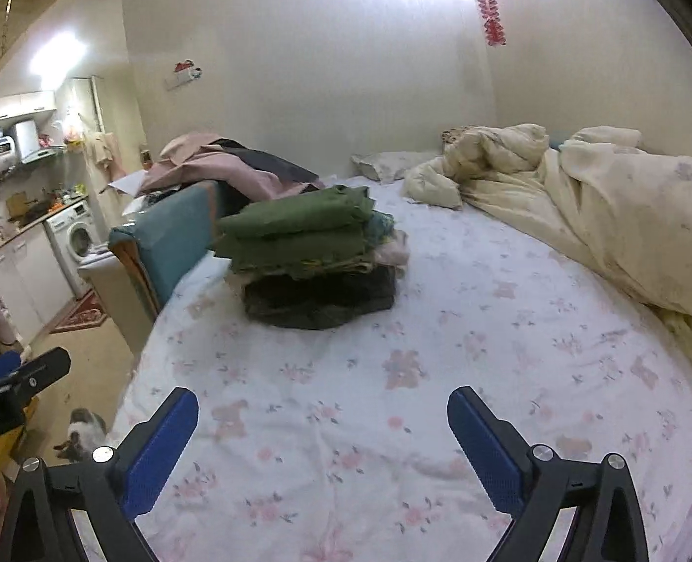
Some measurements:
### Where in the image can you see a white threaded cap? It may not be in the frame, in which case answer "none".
none

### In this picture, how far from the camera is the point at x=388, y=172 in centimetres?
135.2 centimeters

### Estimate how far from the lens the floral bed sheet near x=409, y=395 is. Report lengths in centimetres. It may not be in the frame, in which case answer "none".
35.8 centimeters

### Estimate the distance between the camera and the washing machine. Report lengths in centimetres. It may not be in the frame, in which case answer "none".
193.3 centimeters

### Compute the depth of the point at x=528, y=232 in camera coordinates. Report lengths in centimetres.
70.0 centimeters

